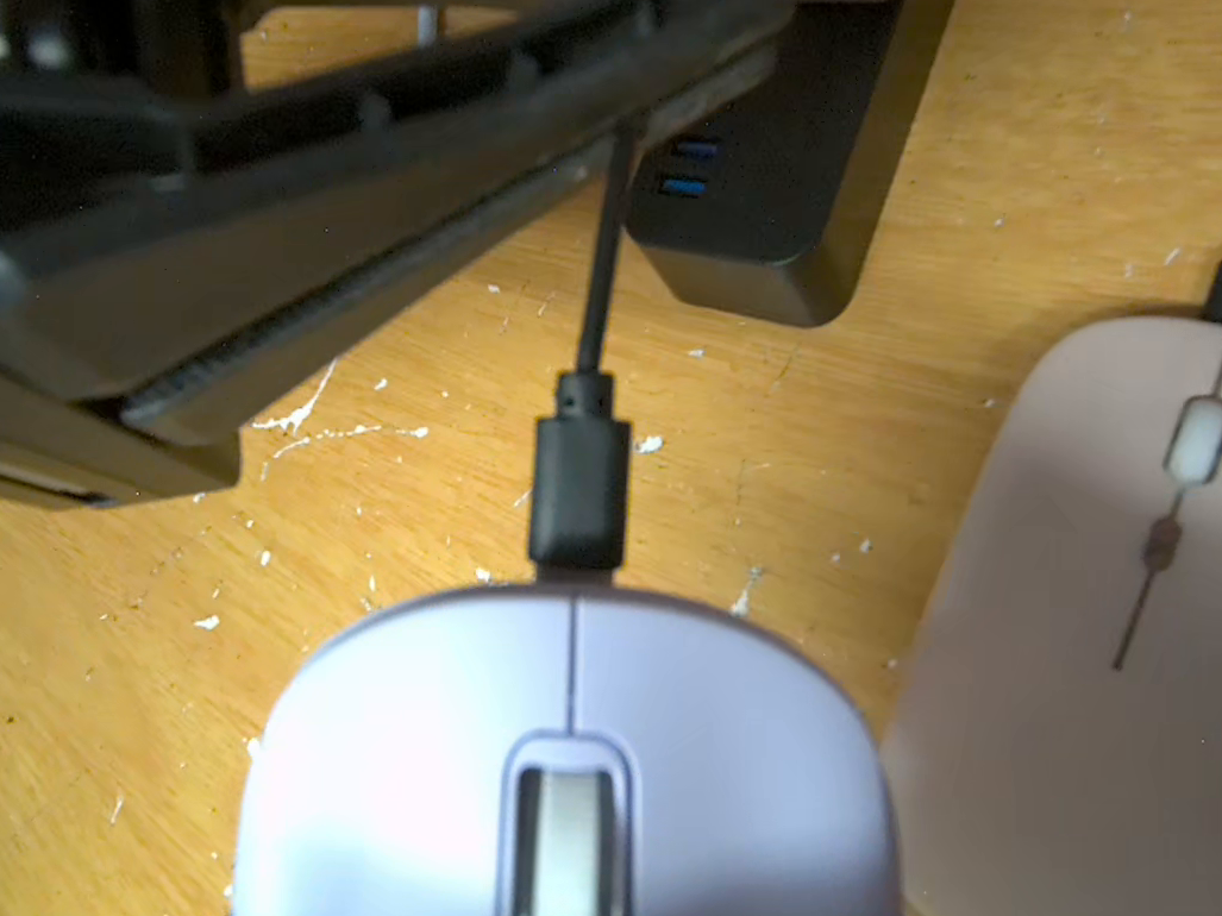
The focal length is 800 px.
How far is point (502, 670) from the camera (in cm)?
6.7
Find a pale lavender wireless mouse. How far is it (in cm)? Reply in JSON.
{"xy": [568, 904], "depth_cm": 6.3}
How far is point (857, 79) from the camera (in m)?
0.165
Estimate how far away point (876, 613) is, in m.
0.168
